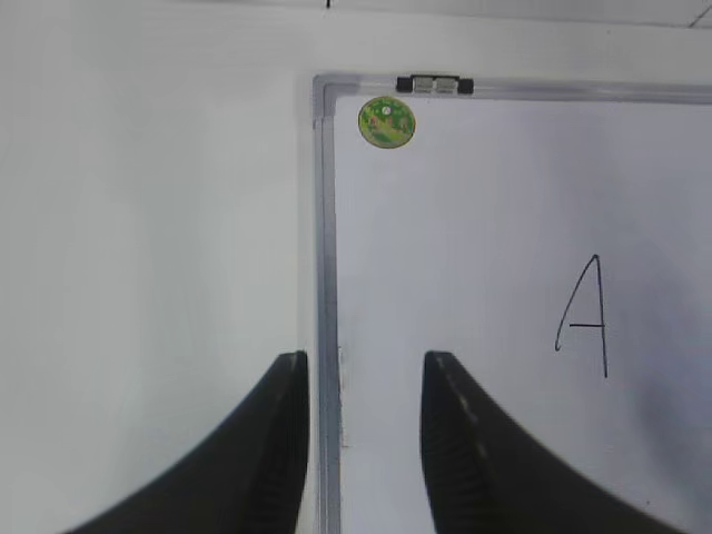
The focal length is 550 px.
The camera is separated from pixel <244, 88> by 0.511 m.
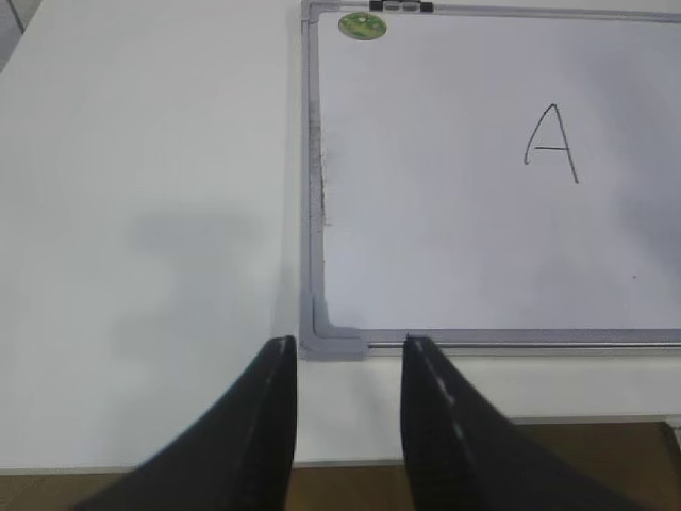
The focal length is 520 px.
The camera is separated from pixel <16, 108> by 0.493 m.
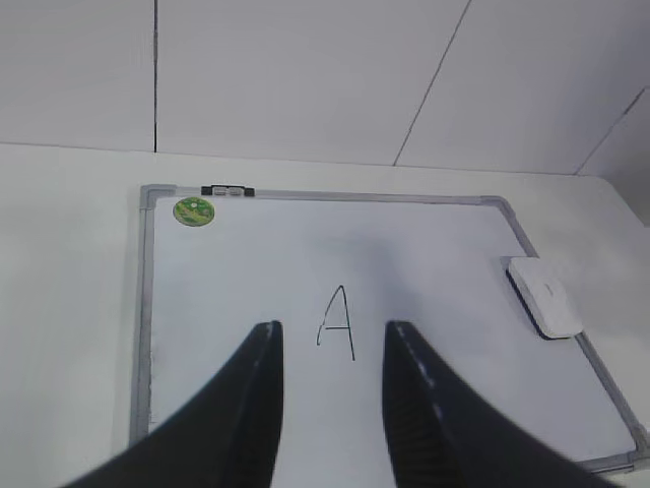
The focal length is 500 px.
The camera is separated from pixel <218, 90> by 0.691 m.
